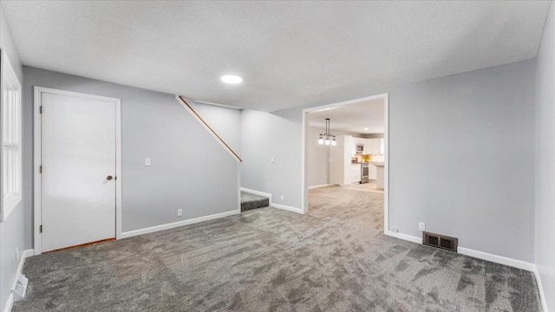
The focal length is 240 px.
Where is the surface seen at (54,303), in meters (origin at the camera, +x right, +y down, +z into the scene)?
(-1.93, 1.28, 2.07)

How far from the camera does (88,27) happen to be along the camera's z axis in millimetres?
2023

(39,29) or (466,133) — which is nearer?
(39,29)

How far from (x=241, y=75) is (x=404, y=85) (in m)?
2.42

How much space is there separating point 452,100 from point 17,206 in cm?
523

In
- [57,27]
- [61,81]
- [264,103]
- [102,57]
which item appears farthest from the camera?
[264,103]

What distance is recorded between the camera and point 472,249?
3.01 meters

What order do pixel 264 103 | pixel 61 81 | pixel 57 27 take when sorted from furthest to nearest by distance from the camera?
pixel 264 103, pixel 61 81, pixel 57 27

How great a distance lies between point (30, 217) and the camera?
2986 millimetres

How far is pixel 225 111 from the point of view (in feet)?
19.7

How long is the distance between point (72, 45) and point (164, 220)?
2.79 metres

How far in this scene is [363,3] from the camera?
1683mm

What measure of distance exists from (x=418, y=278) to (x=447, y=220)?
1168 mm

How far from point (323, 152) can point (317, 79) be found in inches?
252

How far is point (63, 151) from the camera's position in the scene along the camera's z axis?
3201 millimetres

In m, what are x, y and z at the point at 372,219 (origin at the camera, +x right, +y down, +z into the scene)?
(1.85, 1.24, 4.66)

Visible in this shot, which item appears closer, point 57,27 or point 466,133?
point 57,27

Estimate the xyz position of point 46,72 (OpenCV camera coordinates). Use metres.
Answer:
(-2.99, -1.08, 3.09)

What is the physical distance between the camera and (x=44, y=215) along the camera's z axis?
10.1 feet

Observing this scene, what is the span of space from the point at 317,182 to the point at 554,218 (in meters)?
7.61

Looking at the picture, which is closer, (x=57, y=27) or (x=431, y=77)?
(x=57, y=27)

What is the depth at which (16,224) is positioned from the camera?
8.05 ft

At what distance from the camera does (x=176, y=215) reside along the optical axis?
4227mm
